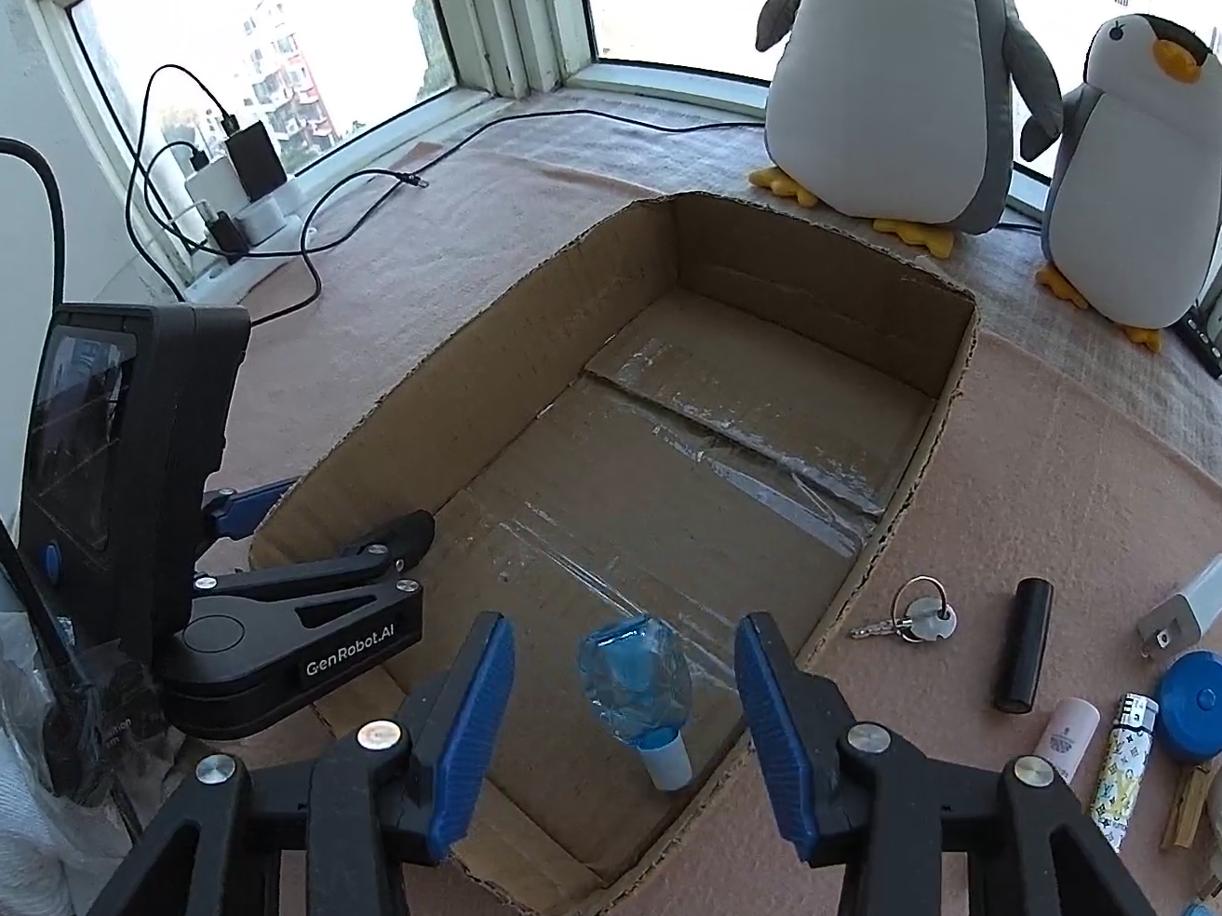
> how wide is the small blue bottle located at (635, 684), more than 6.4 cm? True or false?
False
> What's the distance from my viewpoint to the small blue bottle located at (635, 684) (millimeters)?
141 mm
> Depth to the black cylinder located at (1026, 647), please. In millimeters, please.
167 mm
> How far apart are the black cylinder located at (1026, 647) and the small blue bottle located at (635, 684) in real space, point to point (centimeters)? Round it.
15 cm
